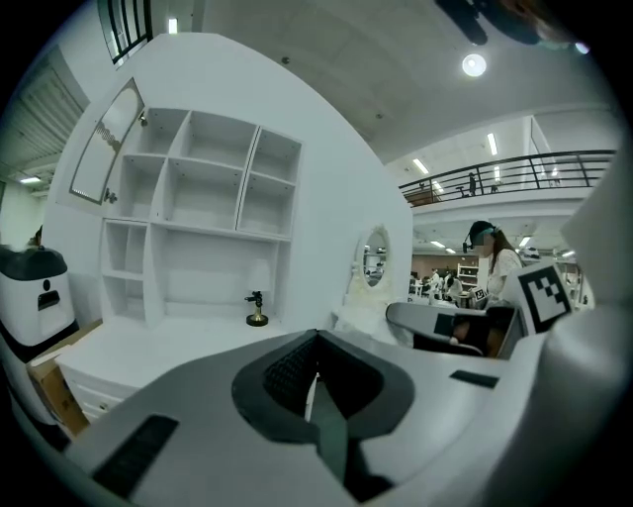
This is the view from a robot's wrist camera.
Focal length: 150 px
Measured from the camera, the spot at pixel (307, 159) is 1.14 m away.
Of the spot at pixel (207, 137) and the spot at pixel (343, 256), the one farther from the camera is the spot at pixel (343, 256).
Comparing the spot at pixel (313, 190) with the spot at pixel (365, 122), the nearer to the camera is the spot at pixel (313, 190).
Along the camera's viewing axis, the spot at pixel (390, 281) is 1.65 m out.
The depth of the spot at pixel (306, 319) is 1.13 m.
